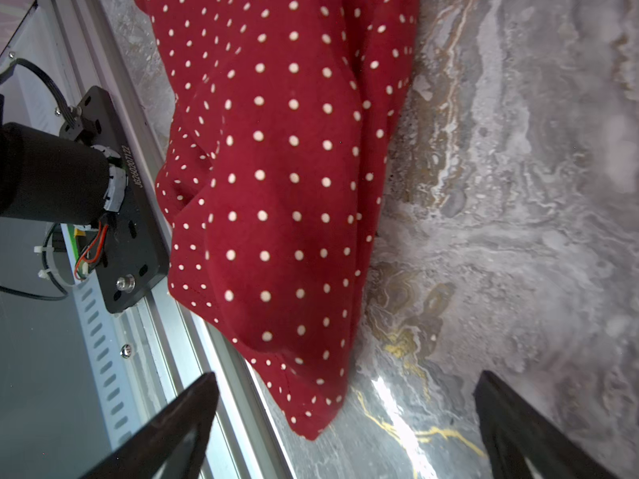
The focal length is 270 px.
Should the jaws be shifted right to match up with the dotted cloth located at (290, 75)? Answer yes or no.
no
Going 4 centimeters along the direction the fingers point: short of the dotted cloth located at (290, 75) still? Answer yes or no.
yes
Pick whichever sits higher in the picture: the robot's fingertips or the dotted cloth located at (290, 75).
The dotted cloth located at (290, 75) is higher in the picture.
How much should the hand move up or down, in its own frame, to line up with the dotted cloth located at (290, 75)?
In the wrist view, the vertical jog that puts the tool tip in line with the dotted cloth located at (290, 75) is 9.3 centimeters up.
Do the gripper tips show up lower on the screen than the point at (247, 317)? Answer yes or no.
Yes.
